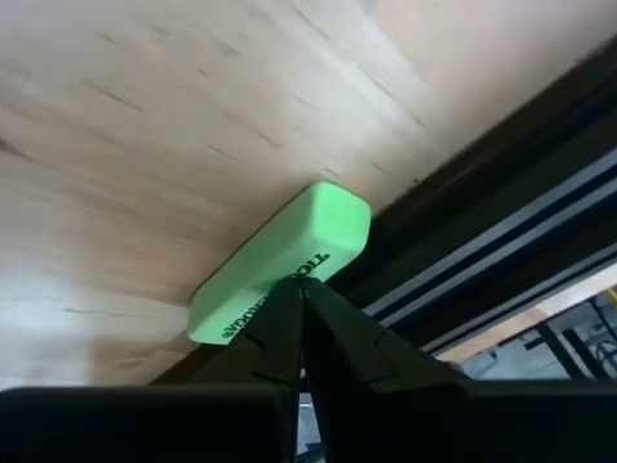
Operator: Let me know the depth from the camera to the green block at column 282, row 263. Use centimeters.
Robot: Depth: 10.1 centimeters.
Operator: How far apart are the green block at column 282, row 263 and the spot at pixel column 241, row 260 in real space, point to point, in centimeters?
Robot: Best guess: 1.2 centimeters.
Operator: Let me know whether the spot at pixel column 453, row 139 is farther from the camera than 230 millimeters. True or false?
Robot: False.
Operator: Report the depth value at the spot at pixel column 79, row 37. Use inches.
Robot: Somewhere near 2.3 inches.
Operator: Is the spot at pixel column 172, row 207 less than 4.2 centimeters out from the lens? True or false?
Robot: False.
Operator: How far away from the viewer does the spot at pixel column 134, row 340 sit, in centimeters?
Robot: It's 12.5 centimeters away.
